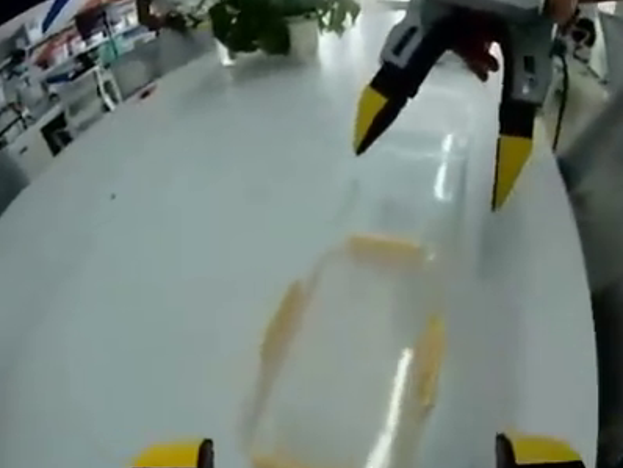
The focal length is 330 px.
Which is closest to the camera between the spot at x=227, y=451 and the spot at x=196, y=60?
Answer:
The spot at x=227, y=451.
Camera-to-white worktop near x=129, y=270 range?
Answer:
Roughly 31.0 centimeters.
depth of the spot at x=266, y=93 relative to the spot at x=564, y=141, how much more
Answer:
Roughly 27.4 centimeters.
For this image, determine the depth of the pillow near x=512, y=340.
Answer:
Not found.
